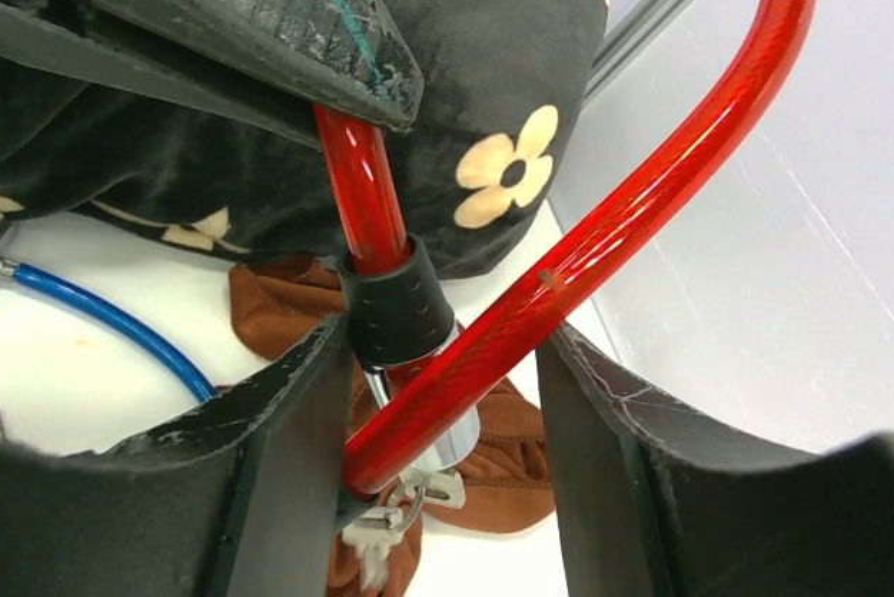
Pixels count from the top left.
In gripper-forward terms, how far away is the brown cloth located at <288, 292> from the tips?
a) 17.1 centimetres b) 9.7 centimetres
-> a
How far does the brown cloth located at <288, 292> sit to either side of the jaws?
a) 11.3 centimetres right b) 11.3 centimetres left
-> b
